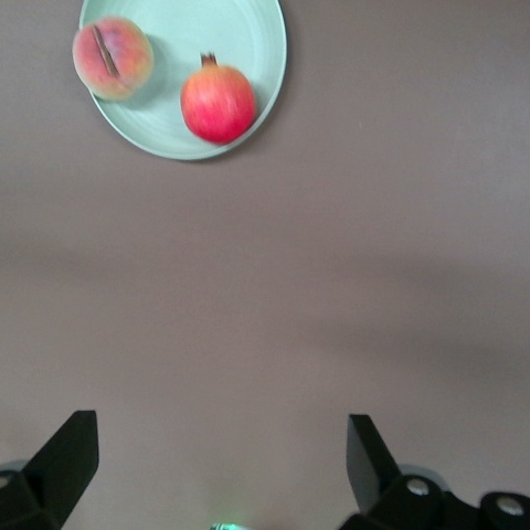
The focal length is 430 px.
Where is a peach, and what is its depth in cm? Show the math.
Pixel: (113, 55)
Edge pixels: (83, 82), (140, 31)
Size in the image = √((140 - 83)² + (82 - 31)²) = 76 px
Real size ≈ 7.7 cm
Depth = focal length · real size / size in the image = 430 · 7.7 / 76 = 43.6 cm
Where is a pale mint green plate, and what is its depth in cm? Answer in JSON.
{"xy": [243, 32], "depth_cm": 46.8}
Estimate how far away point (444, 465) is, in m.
0.597
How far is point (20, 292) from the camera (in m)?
0.578
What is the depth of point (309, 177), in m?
0.507
